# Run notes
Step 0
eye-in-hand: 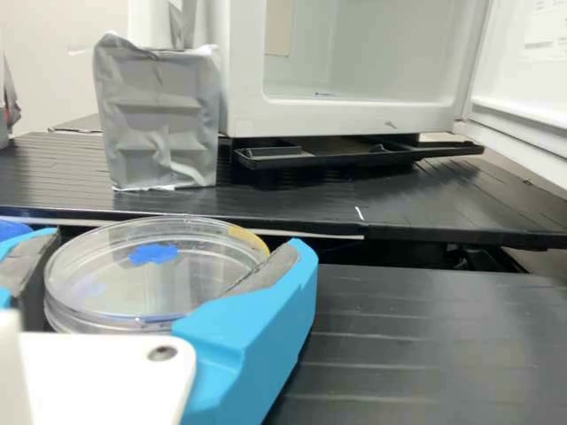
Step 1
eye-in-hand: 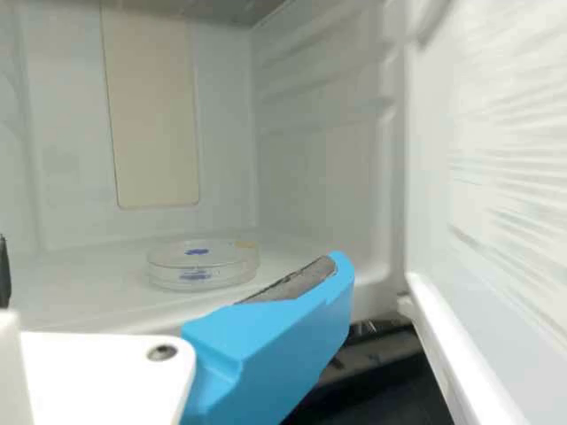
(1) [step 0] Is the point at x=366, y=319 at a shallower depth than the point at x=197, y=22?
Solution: yes
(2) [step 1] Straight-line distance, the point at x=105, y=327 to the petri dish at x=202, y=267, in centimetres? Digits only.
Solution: 11.7
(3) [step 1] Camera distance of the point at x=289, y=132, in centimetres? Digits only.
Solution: 46.1
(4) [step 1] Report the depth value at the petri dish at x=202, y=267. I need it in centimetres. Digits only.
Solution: 34.9
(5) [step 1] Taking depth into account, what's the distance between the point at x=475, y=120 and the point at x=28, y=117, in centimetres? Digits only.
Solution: 45.5
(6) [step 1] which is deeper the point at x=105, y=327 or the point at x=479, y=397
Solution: point at x=105, y=327
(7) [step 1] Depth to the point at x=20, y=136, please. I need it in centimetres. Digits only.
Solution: 42.6
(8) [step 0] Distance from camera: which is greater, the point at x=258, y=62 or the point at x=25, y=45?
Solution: point at x=25, y=45
